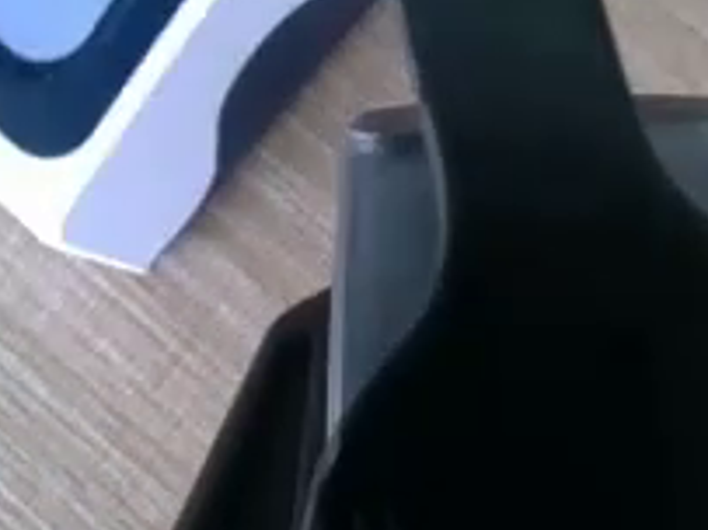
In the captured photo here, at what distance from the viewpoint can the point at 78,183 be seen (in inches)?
8.10

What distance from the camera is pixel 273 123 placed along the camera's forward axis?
0.808ft

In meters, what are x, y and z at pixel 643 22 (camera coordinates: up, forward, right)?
(0.048, 0.229, 0.058)

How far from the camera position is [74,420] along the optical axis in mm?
253

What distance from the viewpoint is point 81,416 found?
25.3 cm

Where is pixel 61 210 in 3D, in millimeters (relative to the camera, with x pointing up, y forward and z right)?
(9, 209, -51)

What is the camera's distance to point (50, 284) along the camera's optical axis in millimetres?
256

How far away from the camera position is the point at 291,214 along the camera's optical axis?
0.799 ft

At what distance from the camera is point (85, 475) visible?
0.252 metres

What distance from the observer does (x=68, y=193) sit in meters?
0.206

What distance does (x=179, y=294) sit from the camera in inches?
9.80
